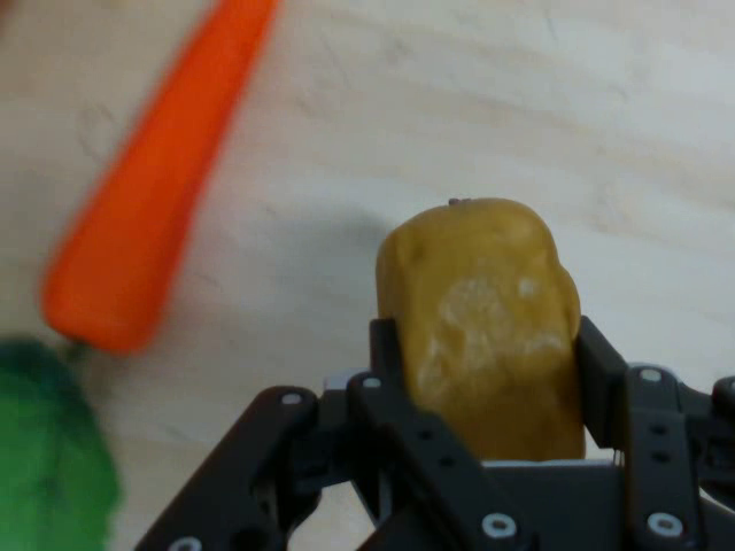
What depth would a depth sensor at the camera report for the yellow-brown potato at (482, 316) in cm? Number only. 16.8
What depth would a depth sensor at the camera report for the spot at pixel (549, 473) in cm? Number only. 11.7
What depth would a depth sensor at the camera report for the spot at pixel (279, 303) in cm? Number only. 28.5
